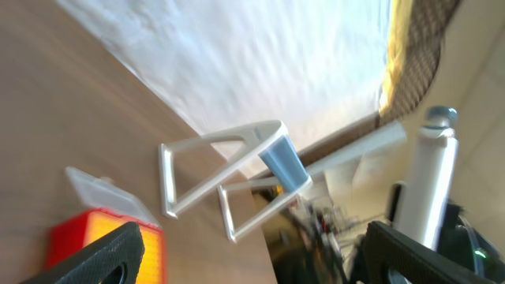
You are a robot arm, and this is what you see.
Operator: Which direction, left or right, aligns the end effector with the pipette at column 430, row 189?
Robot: Right
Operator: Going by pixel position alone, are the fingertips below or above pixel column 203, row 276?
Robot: Above
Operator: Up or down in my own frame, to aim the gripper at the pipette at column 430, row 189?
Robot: Down
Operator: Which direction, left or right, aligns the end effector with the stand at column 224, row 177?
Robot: Left
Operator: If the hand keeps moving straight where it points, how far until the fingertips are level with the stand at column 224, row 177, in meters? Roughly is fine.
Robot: 0.33 m
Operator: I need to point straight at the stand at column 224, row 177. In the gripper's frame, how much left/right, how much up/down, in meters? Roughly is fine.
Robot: 0.06 m to the left, 0.21 m down
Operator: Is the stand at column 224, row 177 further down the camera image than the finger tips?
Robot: No
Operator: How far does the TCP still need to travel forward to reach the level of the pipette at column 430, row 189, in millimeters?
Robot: 142 mm
